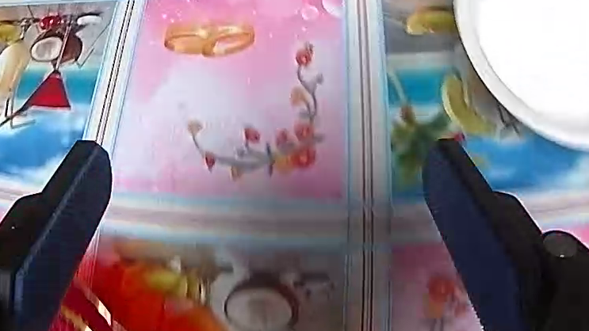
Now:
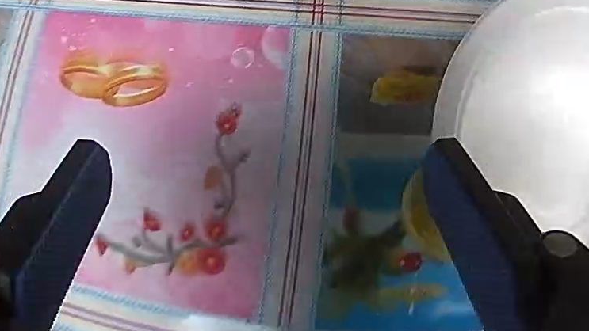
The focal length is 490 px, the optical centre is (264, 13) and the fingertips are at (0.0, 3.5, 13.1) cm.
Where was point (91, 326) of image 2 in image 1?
[203, 229]
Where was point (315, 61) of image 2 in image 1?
[362, 9]
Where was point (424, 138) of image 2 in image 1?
[449, 53]
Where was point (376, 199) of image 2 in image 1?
[422, 97]
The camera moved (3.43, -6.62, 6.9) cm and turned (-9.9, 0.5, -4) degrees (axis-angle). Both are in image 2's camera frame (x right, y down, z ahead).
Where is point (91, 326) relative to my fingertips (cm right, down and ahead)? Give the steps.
Same point in image 1: (203, 229)
Lens distortion: too large to triangulate
Depth by eye ≈ 16.2 cm
Right of the camera ≈ -7.1 cm
Down from the camera ≈ 12.9 cm
Offset = (right, down, depth) − fingertips = (-7.1, 12.9, 16.2) − (0.0, 3.5, 13.1) = (-7.1, 9.4, 3.1) cm
If I closed now, would that point be between the fingertips? no
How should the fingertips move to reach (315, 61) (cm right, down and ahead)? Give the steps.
Same point in image 1: (362, 9)
Lens distortion: small
With the camera's turn undone = (362, 9) rotated by (9.9, -0.5, 4) degrees = (362, -70)
Parallax in y = -70 − 61 = -131 px
Pixels from centre = -70 − 13 = -83 px
Depth = (focal length × move down − pixels from centre × move ahead) ÷ parallax = (490 × (-6.62) − (-83) × 6.9) ÷ (-131) = (-3243.8 − (-572.7)) ÷ (-131) = -2671.1 ÷ (-131) = 20.4 cm
Right of the camera = (x − centre x) × depth ÷ focal length = (315 − 264) × 20.4 ÷ 490 = 2.1 cm
Down from the camera = (y − centre y) × depth ÷ focal length = (61 − 13) × 20.4 ÷ 490 = 2.0 cm
Offset = (right, down, depth) − fingertips = (2.1, 2.0, 20.4) − (0.0, 3.5, 13.1) = (2.1, -1.5, 7.3) cm
If I closed now, would that point be between the fingertips? no
